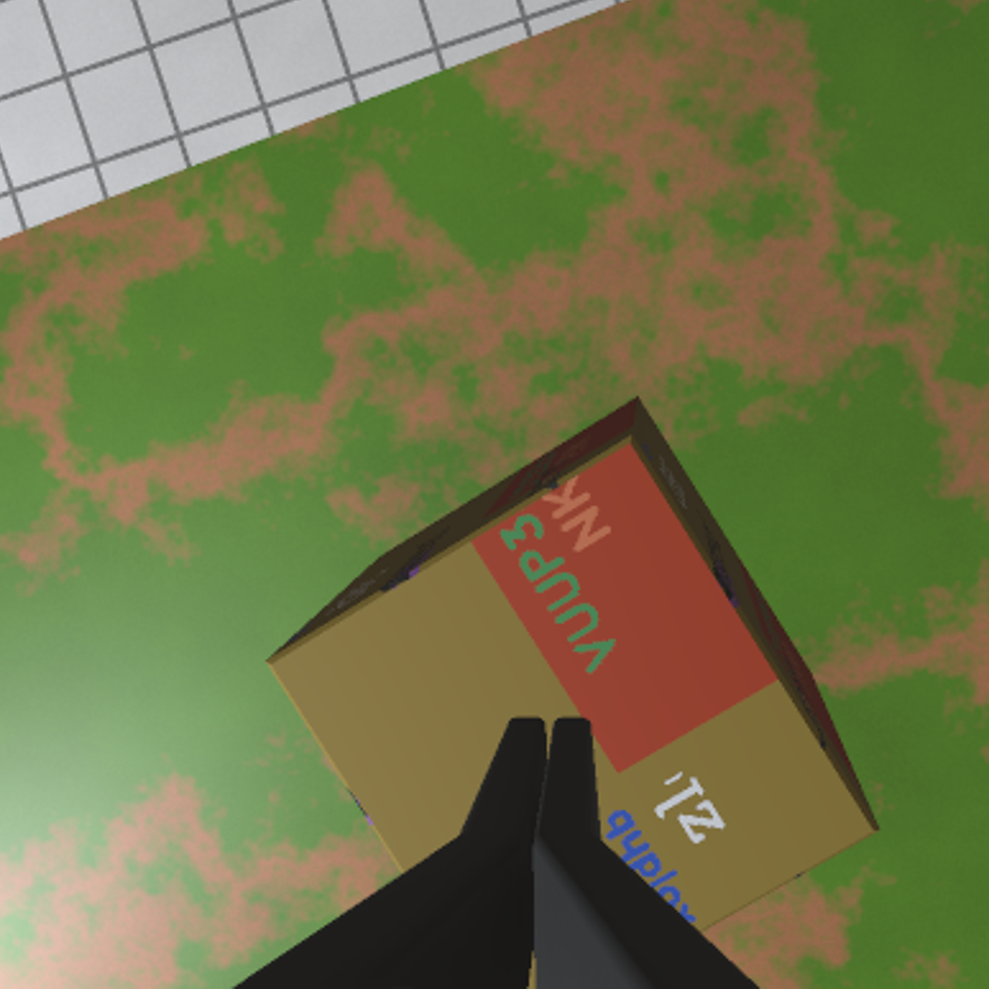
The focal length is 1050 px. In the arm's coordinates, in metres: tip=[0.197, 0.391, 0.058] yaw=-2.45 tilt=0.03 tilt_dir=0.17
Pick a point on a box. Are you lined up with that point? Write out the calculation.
Box: at (599, 647)
Where the gripper would land: (564, 722)
Error right in the picture ≈ 0.005 m
Error up in the picture ≈ 0.011 m
Picture right, in the arm's axes = (cos(yaw), sin(yaw)) = (cos(-2.45), sin(-2.45)) = (-0.770, -0.638)
Picture up, in the arm's axes = (-sin(yaw), cos(yaw)) = (0.638, -0.770)
Move = error right × picture right + error up × picture up = 0.005 × (-0.770, -0.638) + 0.011 × (0.638, -0.770) = (0.003, -0.012) m
New position = tip + move = (0.197, 0.391) + (0.003, -0.012) = (0.200, 0.379) m
Length of the move = √(0.003² + (-0.012)²) = 0.012 m
Lined up (within 0.02 m)? 0.012 < 0.02, so yes
